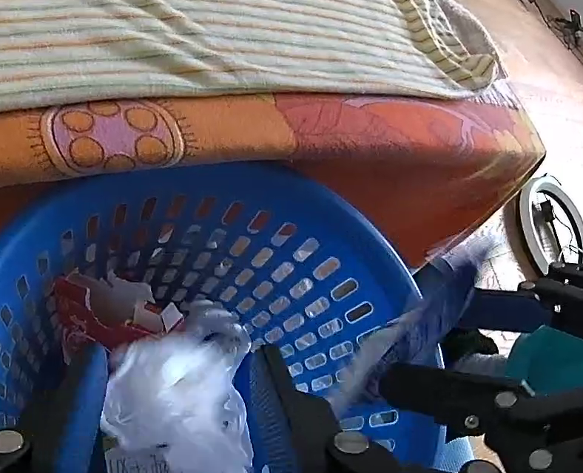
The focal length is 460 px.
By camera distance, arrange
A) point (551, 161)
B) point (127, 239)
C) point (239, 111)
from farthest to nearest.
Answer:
point (551, 161) → point (127, 239) → point (239, 111)

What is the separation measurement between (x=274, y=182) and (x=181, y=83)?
0.090 meters

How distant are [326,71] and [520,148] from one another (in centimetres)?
20.8

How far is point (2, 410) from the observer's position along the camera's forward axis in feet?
0.633

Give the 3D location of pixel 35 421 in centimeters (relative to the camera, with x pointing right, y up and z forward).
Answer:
(-4.9, -3.8, 7.5)

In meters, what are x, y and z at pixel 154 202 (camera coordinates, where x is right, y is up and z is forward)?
(-0.076, 0.020, 0.247)

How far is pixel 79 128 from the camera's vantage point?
0.149 m

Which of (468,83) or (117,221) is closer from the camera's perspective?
(117,221)

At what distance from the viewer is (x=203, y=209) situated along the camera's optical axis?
0.272 meters

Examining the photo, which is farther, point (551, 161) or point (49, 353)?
point (551, 161)

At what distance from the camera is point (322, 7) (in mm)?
255

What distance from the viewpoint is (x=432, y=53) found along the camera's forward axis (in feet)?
1.001

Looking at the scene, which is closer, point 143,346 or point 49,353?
point 143,346

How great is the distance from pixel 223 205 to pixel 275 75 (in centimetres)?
9.4

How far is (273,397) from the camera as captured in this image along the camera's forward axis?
98 mm

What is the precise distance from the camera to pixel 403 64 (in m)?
0.274

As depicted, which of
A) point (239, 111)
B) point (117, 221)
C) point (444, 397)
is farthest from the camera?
point (117, 221)

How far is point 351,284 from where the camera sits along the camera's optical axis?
0.283m

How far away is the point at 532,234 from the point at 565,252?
0.563 feet

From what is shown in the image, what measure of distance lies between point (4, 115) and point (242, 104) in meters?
0.099

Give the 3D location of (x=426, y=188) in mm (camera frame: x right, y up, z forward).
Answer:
(100, 35, 323)

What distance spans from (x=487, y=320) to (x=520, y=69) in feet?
4.698

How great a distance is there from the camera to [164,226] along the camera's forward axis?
0.913 feet
